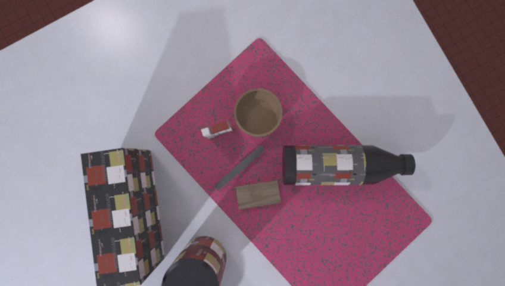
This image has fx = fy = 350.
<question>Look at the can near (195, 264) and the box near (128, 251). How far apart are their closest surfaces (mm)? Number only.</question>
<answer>25</answer>
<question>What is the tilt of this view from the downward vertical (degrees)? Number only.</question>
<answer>3</answer>
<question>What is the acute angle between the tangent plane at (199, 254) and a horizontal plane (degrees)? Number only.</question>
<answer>90</answer>
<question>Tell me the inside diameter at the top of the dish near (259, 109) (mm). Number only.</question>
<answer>63</answer>
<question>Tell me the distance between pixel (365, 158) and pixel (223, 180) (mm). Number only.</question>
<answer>203</answer>
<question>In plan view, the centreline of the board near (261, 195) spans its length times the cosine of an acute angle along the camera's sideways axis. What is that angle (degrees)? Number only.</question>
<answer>9</answer>
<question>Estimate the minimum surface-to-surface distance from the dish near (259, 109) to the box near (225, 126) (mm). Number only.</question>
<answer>9</answer>
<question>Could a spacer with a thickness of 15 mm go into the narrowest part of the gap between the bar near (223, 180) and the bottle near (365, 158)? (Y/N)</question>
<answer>Y.</answer>
